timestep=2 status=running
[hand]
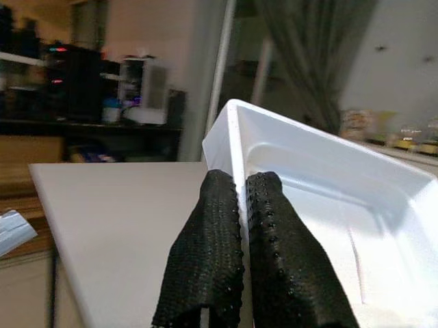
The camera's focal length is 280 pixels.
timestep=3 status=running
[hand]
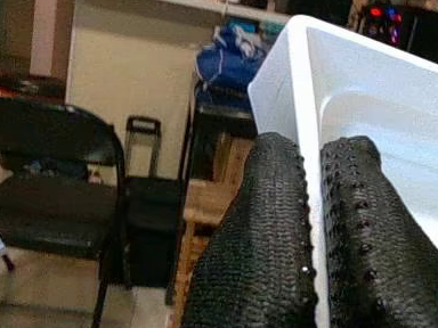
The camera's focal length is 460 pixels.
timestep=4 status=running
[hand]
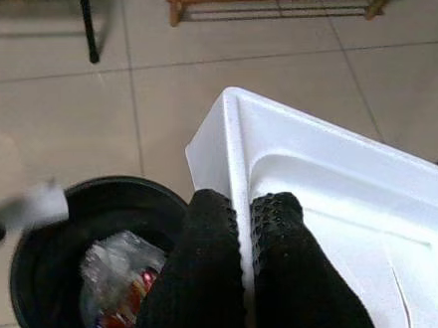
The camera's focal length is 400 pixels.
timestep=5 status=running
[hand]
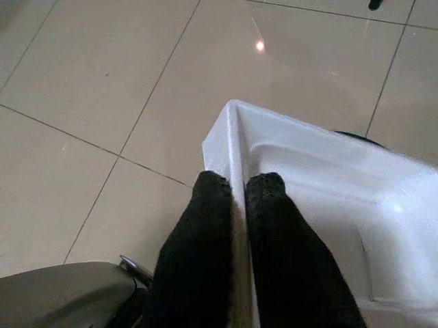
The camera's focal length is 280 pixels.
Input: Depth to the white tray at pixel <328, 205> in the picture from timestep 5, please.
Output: approx. 18.6 cm
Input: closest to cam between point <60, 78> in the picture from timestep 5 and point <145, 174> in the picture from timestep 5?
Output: point <145, 174> in the picture from timestep 5
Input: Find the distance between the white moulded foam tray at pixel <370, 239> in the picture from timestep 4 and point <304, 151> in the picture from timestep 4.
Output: approx. 6.0 cm
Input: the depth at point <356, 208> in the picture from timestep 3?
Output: approx. 6.9 cm
